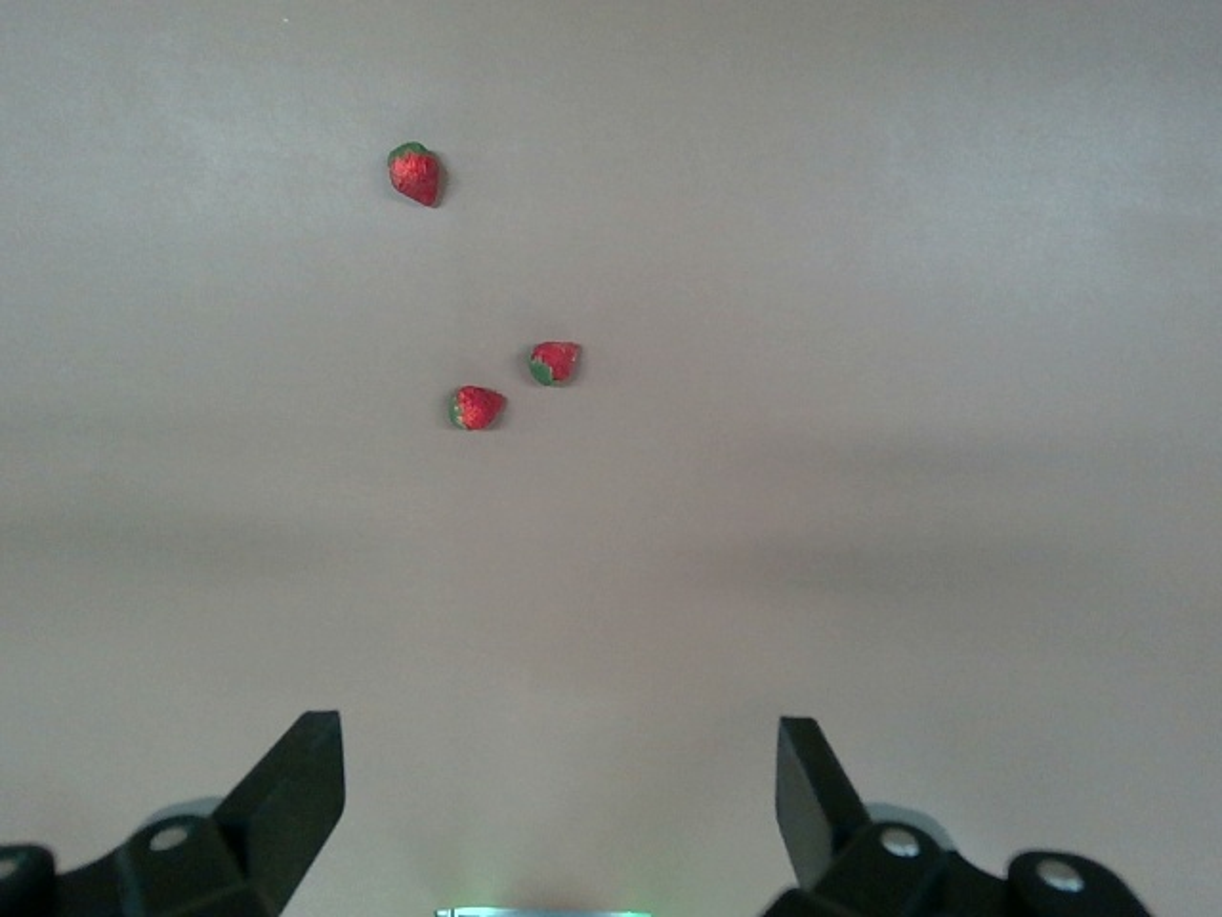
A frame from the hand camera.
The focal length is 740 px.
the small red strawberry seen at (413,163), width
Best guess: 32 mm.
The small red strawberry seen at (413,163) — depth?
479 mm from the camera.
